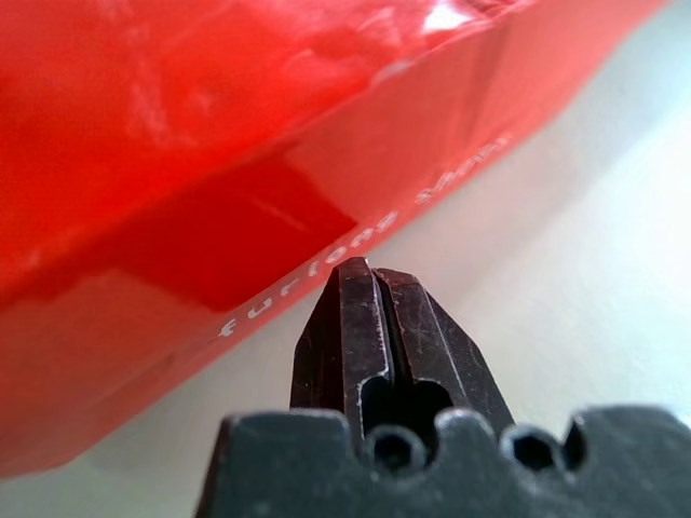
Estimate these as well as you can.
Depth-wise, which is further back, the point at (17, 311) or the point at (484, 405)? The point at (17, 311).
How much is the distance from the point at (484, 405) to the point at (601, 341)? About 12.6 centimetres.
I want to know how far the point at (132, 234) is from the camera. About 7.9 centimetres.
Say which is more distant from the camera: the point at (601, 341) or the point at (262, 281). The point at (601, 341).
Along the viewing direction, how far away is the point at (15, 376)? About 8.9 centimetres.
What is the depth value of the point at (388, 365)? About 6.4 centimetres.
